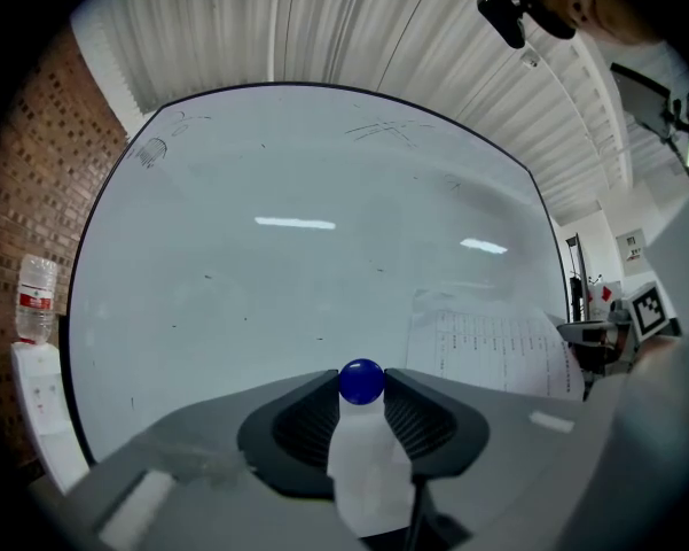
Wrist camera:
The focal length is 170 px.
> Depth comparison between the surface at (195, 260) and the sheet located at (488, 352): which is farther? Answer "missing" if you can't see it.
the sheet located at (488, 352)
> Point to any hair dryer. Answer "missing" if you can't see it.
missing
